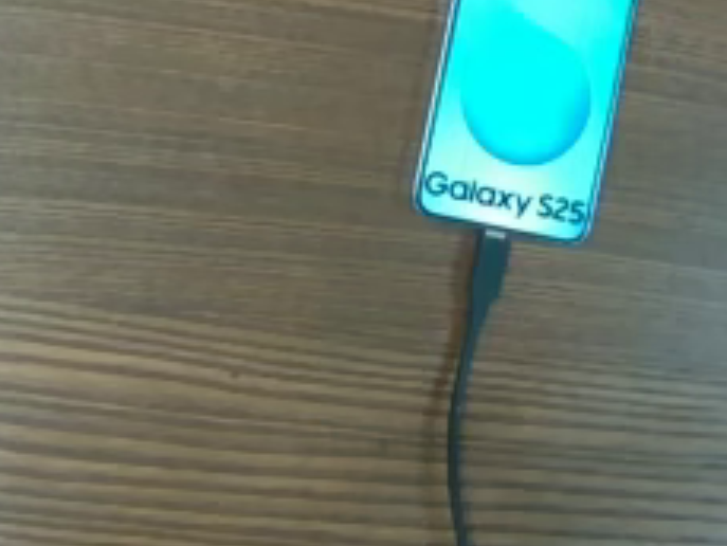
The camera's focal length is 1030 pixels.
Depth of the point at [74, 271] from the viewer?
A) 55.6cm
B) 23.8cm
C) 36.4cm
C) 36.4cm
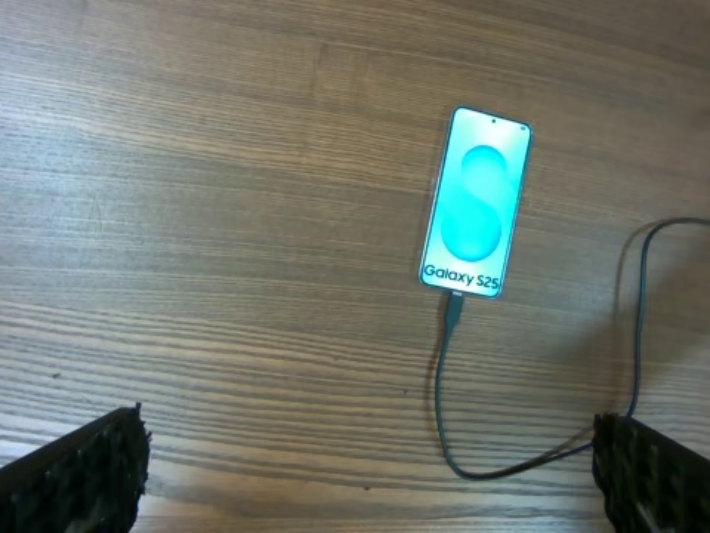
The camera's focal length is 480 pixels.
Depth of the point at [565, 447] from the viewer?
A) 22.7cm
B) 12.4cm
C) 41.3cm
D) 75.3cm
C) 41.3cm
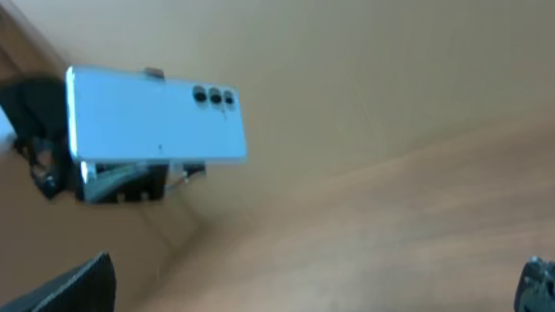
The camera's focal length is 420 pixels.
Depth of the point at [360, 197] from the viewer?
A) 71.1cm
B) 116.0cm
A) 71.1cm
